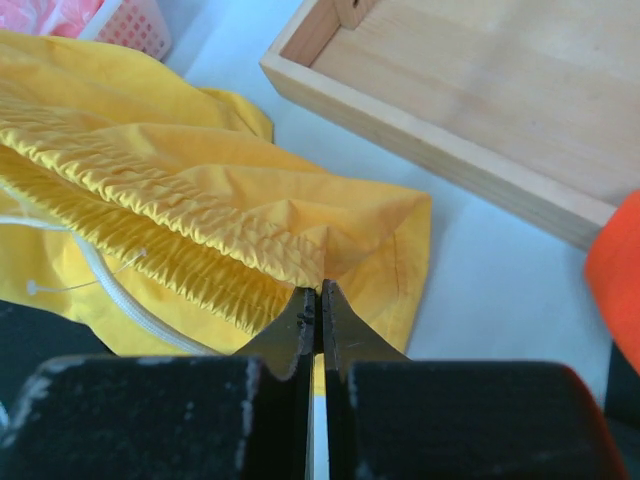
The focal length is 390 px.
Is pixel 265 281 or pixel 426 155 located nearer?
pixel 265 281

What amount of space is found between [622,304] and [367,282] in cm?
15.3

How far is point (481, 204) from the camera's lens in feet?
1.035

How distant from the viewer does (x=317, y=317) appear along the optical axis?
4.25 inches

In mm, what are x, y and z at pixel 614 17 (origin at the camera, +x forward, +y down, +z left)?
(320, -186, -239)

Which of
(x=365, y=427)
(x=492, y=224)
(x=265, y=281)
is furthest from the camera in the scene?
(x=492, y=224)

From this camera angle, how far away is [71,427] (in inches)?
1.23

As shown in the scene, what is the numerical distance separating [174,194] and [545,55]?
1.098 feet

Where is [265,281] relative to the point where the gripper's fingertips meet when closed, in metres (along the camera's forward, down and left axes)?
(0.010, -0.001, 0.023)

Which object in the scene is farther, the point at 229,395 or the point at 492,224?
the point at 492,224

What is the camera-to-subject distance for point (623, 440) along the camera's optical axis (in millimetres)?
228

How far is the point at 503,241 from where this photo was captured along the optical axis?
303 millimetres

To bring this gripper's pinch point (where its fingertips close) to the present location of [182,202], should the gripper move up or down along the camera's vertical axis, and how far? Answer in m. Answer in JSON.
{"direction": "up", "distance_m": 0.032}

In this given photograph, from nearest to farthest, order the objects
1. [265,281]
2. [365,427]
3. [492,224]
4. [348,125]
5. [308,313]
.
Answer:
1. [365,427]
2. [308,313]
3. [265,281]
4. [492,224]
5. [348,125]

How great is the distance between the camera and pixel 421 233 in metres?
0.296

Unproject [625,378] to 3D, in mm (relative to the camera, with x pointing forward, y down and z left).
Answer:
(251, 88, -195)

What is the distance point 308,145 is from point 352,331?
30.8 centimetres

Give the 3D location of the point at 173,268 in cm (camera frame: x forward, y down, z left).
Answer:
(15.3, 1.0, 5.9)

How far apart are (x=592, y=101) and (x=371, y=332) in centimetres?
32.4

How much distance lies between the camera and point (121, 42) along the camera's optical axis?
0.395 meters

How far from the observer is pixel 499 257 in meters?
0.301

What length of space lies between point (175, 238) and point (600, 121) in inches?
12.78

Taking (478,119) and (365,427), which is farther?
(478,119)

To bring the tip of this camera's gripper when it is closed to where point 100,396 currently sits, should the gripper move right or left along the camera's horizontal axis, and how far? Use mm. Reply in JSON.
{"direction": "left", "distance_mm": 18}

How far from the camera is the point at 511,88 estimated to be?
330 mm

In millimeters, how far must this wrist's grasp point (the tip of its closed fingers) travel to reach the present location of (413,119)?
196

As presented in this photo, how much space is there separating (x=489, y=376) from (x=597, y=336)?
298 millimetres
